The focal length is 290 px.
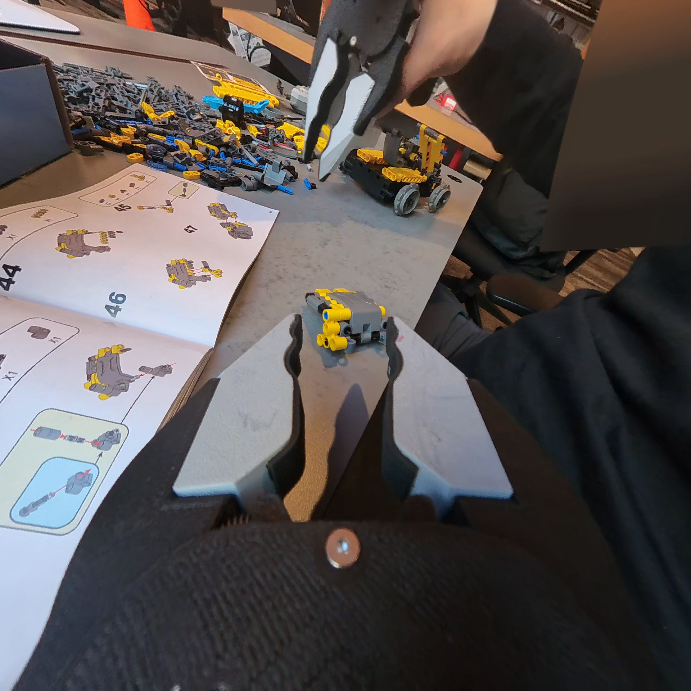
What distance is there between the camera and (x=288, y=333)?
115 millimetres

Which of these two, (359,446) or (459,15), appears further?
(459,15)

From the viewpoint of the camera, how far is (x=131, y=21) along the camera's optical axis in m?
2.47

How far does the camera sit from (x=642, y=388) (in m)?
0.15

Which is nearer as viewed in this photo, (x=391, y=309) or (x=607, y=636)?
(x=607, y=636)

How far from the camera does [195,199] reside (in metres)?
0.25

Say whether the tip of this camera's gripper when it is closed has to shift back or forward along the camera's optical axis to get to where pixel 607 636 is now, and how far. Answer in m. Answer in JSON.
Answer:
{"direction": "back", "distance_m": 0.108}

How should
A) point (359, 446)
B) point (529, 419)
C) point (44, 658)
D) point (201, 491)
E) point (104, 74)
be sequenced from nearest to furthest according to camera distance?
point (44, 658)
point (201, 491)
point (359, 446)
point (529, 419)
point (104, 74)

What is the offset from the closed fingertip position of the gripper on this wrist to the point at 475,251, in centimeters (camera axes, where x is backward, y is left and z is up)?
(-89.2, -46.7, 32.3)

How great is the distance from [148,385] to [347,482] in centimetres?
9.7

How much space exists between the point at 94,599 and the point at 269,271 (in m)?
0.20

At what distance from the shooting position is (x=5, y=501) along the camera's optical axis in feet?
0.29

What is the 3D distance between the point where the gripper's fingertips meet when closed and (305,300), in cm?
6.7

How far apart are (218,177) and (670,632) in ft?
1.28

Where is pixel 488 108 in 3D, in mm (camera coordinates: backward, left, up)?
(-298, -147, 244)

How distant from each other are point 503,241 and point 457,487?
115.7 centimetres

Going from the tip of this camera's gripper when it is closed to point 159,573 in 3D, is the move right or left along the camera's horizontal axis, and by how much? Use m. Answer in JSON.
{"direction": "left", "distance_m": 0.030}

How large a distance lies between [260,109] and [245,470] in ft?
1.85

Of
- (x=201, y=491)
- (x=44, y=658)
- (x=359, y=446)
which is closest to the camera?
(x=44, y=658)

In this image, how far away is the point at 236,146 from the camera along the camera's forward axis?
0.32 meters

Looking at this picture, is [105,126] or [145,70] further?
[145,70]

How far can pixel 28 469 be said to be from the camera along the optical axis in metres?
0.09

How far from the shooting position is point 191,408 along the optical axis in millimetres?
82

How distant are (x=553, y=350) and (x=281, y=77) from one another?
1005 mm

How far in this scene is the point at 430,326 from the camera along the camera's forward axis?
38.1 centimetres

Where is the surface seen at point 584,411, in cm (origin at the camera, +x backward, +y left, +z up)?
(-15.8, -13.0, -3.6)

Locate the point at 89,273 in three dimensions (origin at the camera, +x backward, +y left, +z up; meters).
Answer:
(-0.149, 0.132, 0.037)
